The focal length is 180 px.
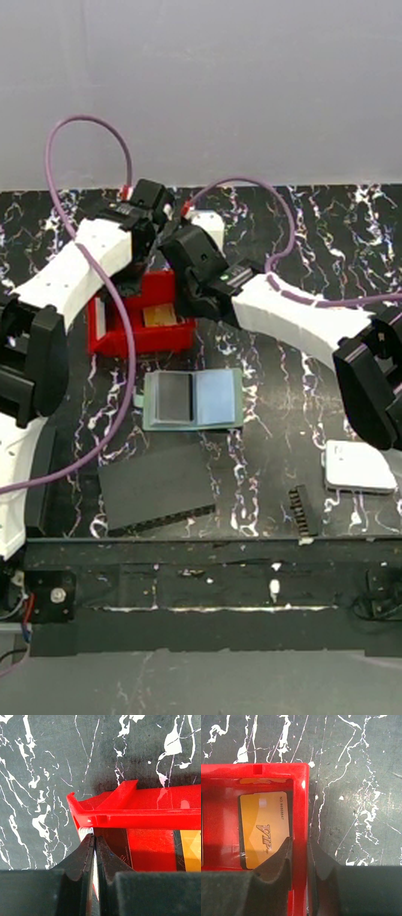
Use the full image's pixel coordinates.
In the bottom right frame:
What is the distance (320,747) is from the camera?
7.68 inches

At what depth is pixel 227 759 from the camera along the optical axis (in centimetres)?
21.1

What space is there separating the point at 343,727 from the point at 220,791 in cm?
15.3

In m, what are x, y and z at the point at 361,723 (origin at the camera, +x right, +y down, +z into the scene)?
(0.062, -0.096, 0.187)

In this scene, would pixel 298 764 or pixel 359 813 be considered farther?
pixel 359 813

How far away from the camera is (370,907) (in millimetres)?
30

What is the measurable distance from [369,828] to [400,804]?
4.0cm

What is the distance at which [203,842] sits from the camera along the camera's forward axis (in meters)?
0.218

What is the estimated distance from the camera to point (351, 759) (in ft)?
0.628

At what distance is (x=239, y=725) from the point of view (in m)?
0.206

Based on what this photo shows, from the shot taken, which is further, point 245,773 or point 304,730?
point 304,730

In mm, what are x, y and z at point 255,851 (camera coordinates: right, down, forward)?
(-52, 41, 207)

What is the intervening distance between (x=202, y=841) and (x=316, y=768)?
0.158 m

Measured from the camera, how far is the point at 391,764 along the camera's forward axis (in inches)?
7.32

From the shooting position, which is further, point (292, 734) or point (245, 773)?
point (292, 734)

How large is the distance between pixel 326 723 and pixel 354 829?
0.117 metres

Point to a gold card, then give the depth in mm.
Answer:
[263, 828], 203 mm

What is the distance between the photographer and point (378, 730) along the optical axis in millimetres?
185
